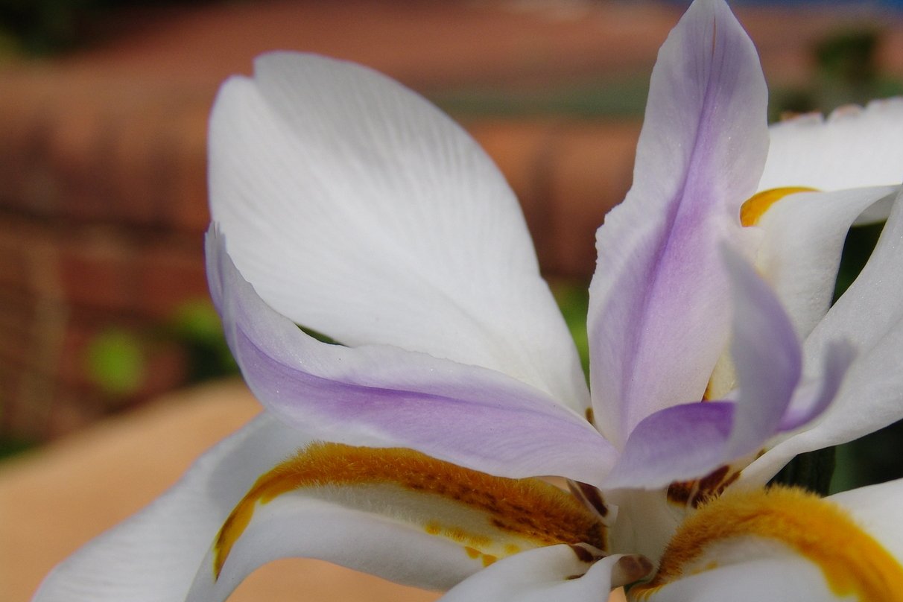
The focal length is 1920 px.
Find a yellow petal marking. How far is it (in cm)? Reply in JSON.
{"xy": [429, 500], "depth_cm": 13.0}
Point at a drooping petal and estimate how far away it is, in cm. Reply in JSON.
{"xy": [401, 395], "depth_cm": 12.6}
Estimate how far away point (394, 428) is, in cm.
12.5
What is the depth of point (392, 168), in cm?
14.1
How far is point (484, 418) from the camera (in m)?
0.126
